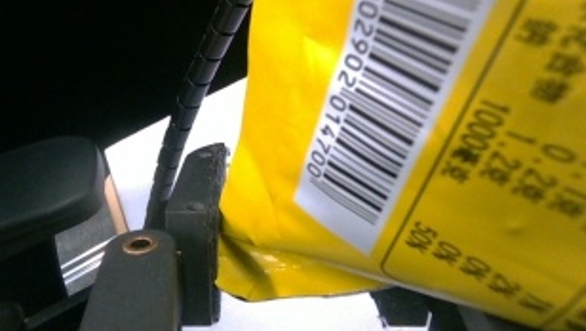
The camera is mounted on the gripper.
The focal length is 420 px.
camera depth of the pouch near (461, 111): 5.1 centimeters.
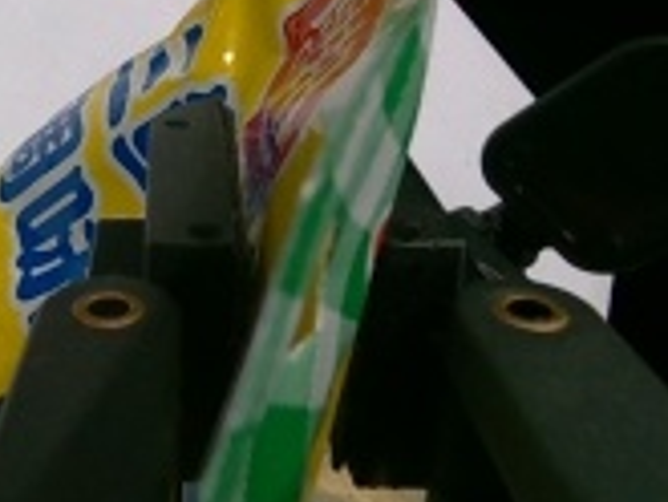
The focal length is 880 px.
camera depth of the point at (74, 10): 31.6 centimeters.
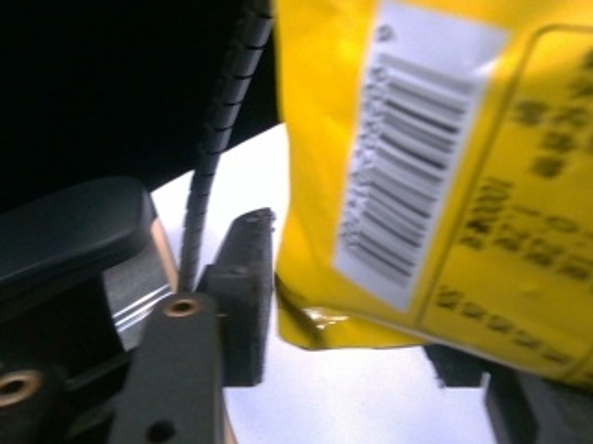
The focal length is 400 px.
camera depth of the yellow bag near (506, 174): 5.5 centimeters.
